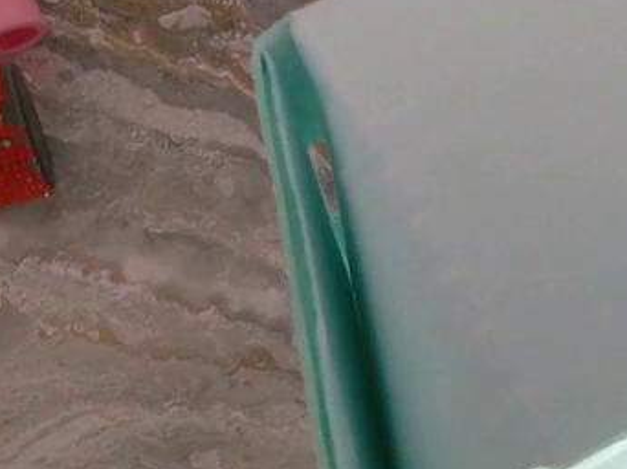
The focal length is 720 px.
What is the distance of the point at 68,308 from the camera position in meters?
0.226

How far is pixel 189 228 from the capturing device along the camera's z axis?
0.769 feet

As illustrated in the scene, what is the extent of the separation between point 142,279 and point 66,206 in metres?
0.032

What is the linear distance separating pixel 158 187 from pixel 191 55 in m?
0.046

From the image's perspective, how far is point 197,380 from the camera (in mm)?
227

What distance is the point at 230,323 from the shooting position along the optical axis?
231 millimetres

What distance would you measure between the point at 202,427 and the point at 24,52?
5.11 inches

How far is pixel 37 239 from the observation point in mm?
228

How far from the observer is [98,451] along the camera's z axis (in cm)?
22.0

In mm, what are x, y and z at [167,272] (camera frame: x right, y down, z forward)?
(-45, 12, 231)

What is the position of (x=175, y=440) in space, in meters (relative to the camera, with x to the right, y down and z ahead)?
(-0.041, 0.062, 0.223)

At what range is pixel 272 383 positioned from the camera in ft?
0.753

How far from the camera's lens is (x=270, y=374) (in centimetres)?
23.0

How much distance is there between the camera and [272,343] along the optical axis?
0.760ft

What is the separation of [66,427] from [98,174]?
3.03 inches

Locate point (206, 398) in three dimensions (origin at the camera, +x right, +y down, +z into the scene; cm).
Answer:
(-3.2, 5.1, 22.6)
